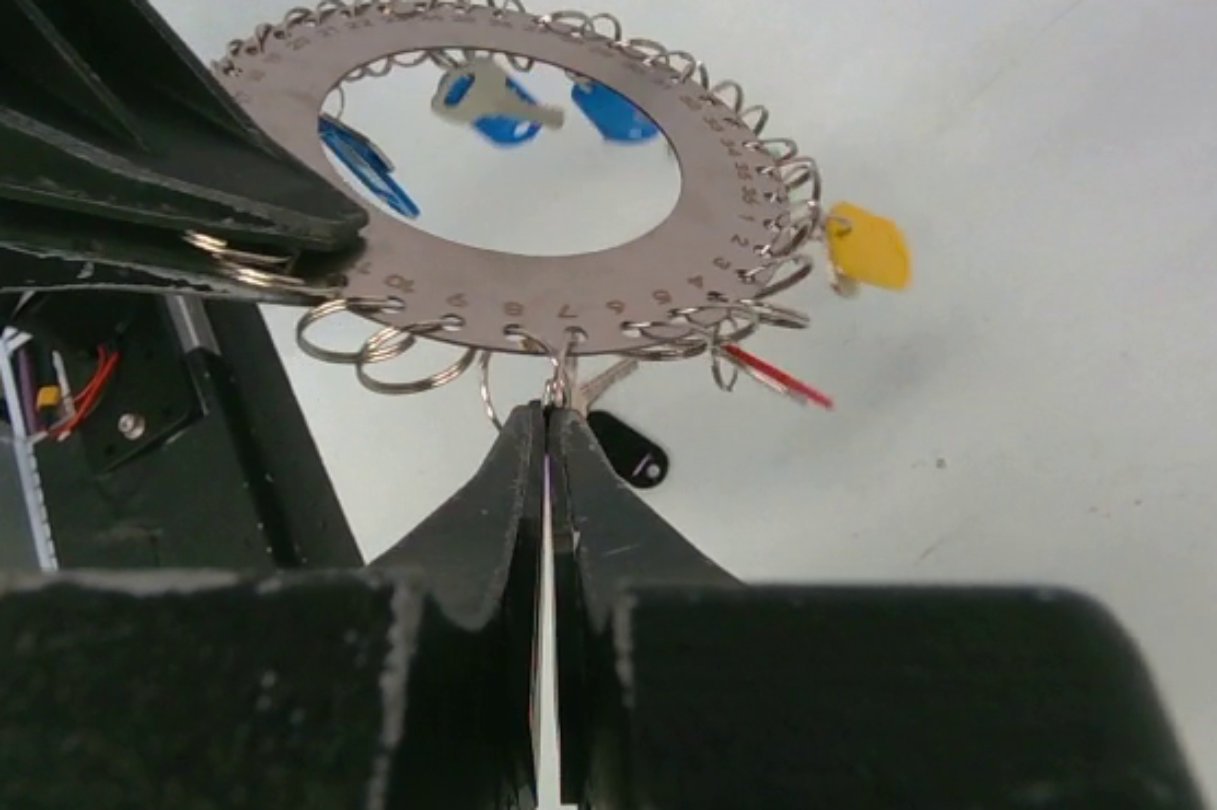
(1) Discarding the one that sits lower in the picture, which of the silver key @ <489, 97> or the yellow tag @ <867, 250> is kept?
Solution: the silver key
(2) Tap the yellow tag @ <867, 250> on its side farthest from the silver key @ <489, 97>. Does it scoot left or right as the camera sees it?
Solution: left
(3) Turning the picture 90 degrees anticlockwise into portrait, which half would hold the yellow tag @ <867, 250>, the top or bottom?
Solution: top
